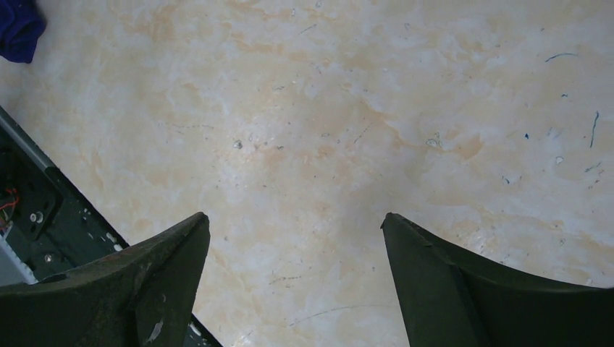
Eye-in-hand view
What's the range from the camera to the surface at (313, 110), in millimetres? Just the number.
272
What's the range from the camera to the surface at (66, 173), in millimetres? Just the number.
368
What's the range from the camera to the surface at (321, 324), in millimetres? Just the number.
268
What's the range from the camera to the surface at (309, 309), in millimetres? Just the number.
272
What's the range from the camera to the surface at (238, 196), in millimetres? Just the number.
294
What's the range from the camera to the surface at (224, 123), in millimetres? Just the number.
300
